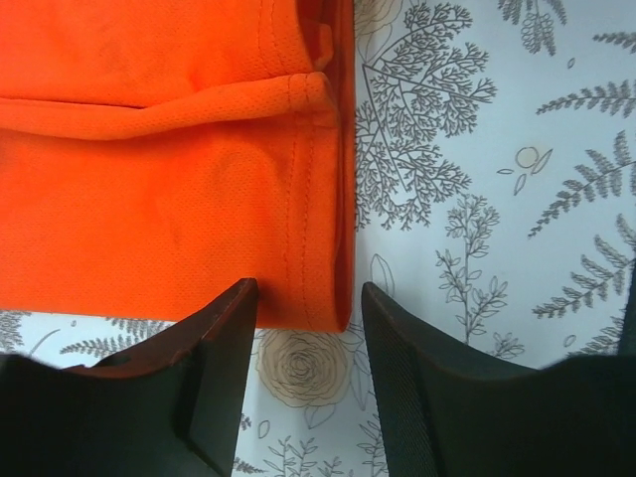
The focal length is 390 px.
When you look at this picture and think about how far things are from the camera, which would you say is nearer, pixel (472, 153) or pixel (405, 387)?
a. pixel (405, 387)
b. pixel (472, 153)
a
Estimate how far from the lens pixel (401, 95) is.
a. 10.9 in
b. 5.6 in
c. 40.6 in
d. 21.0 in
b
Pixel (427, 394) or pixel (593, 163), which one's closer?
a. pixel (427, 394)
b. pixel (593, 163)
a
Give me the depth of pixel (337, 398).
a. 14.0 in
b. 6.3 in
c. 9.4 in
b
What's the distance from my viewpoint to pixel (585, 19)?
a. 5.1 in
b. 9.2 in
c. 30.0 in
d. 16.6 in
a
